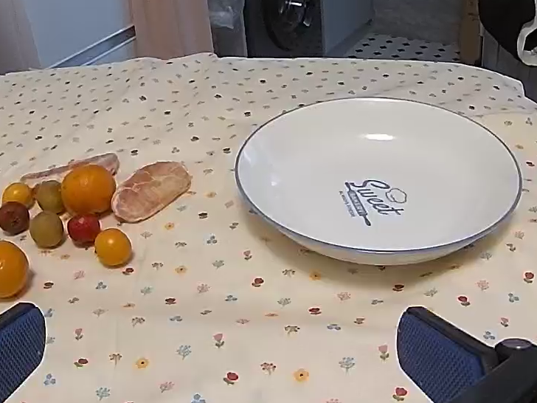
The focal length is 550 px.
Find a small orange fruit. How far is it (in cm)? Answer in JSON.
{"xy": [85, 187], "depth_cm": 41.6}
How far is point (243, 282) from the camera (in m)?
0.355
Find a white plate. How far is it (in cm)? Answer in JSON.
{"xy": [380, 181], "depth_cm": 42.5}
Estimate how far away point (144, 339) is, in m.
0.311
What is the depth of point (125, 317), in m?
0.327
